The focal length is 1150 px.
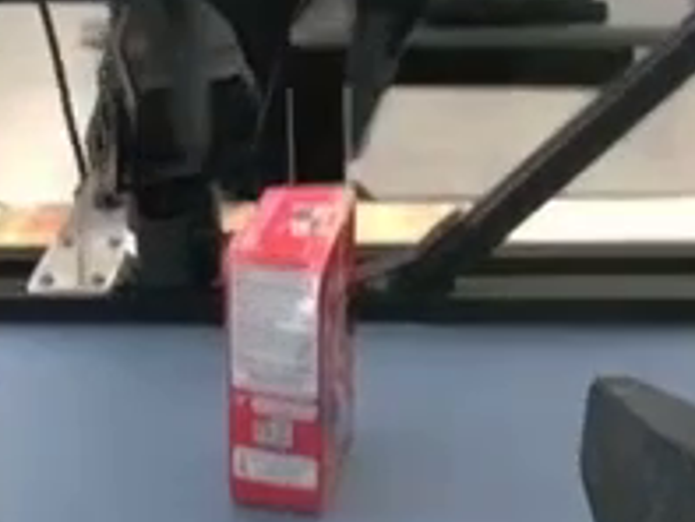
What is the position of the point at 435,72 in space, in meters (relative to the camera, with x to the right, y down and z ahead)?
(0.072, -0.162, 0.998)

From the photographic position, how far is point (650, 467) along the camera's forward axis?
9.8 centimetres

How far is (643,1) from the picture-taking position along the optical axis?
1.059 meters

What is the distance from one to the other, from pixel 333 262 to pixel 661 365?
0.226 m

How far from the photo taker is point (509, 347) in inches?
24.74

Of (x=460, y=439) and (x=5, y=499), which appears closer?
(x=5, y=499)

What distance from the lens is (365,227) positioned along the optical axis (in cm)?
74.6

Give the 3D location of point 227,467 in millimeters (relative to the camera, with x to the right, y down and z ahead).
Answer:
(-57, 95, 527)

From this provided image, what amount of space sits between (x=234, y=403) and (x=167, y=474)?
0.215 ft

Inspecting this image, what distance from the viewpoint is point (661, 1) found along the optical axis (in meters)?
1.062

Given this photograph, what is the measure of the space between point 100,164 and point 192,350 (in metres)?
0.120

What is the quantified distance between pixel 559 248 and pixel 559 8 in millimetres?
372

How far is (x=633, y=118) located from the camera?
603 millimetres

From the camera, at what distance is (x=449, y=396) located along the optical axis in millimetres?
584

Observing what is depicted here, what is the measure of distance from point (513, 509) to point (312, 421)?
3.83 inches

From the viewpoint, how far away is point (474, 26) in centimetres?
100.4

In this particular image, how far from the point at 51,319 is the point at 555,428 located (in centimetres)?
28.6

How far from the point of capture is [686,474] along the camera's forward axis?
9.3cm

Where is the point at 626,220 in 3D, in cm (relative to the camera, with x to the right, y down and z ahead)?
(17.4, -2.7, 76.4)
